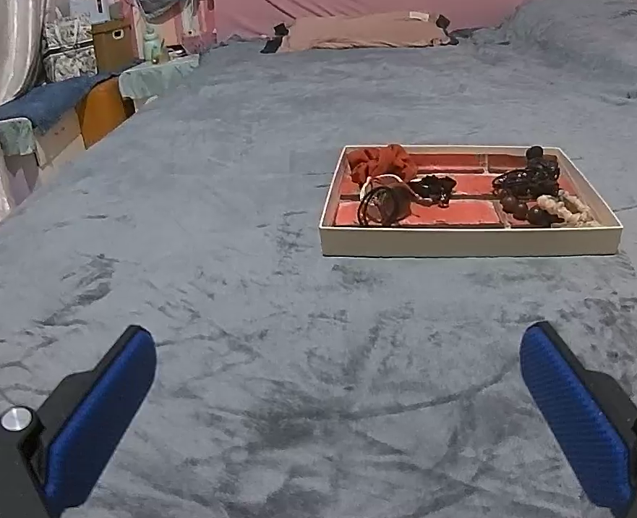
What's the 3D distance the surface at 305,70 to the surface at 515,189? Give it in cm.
Approx. 92.4 centimeters
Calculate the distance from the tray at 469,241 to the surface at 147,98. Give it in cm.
Approx. 188.0 centimeters
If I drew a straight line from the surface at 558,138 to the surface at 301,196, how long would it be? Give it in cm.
Approx. 48.4 centimeters
